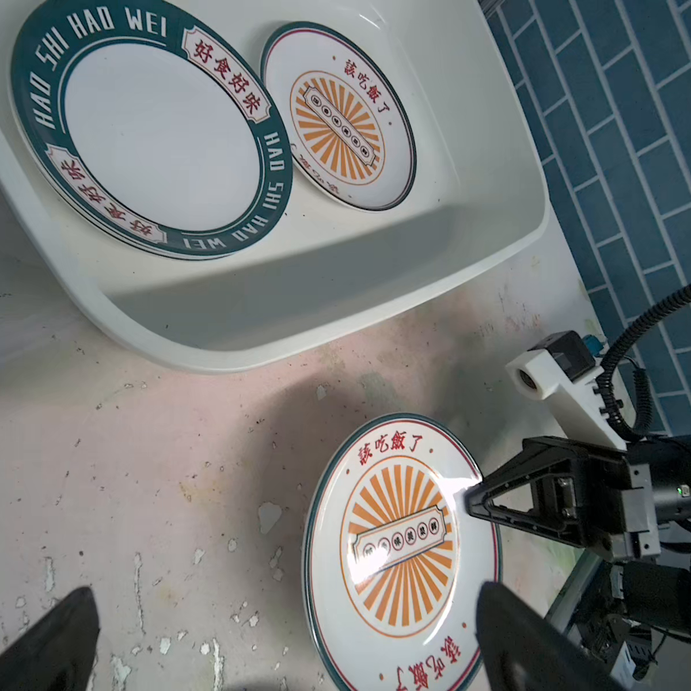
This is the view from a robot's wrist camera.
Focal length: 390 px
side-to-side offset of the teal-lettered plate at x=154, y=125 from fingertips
9.1 cm left
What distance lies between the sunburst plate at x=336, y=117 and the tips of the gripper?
37.9 cm
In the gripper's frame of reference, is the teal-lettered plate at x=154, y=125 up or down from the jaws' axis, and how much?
10.8 cm up
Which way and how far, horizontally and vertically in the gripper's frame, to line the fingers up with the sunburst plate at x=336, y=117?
4.4 cm right, then 12.2 cm up
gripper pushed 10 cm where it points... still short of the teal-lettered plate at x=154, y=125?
yes
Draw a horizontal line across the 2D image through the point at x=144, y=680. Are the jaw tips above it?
yes
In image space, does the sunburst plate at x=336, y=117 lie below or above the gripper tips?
above
